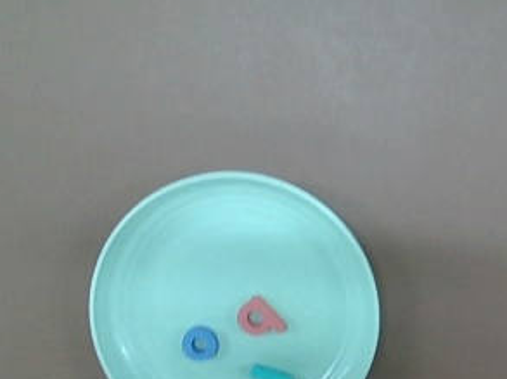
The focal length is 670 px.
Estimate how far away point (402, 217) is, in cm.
46.8
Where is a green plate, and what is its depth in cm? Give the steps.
Pixel: (224, 237)
Opposite edges: (90, 312), (378, 312)
Size in the image = 378 - 90 = 288 px
Actual size ~ 19.8 cm
Depth = focal length * actual size / size in the image = 670 * 19.8 / 288 = 46.1 cm
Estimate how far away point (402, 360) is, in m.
0.488
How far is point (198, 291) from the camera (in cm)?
47.9
